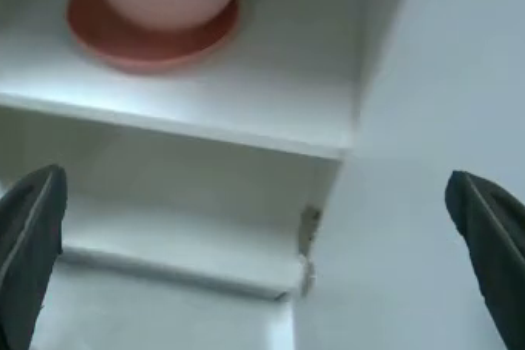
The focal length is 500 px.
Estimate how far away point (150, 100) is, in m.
0.455
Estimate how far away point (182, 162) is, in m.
0.765
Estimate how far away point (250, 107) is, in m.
0.453
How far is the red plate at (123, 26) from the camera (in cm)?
49.7
